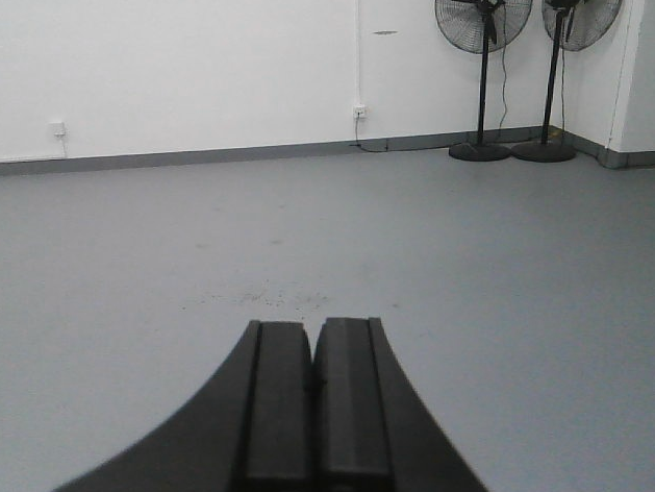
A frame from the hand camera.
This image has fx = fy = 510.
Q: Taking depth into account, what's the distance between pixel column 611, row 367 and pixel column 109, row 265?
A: Somewhere around 1.93 m.
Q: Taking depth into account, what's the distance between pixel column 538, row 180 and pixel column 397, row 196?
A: Somewhere around 0.85 m.
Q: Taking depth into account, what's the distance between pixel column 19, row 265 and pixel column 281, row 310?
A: Somewhere around 1.29 m.
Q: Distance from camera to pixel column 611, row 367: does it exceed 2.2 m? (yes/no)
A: No
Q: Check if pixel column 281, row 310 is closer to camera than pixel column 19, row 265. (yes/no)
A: Yes
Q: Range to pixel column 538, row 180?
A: Pixel column 538, row 180 sits about 3.00 m away.
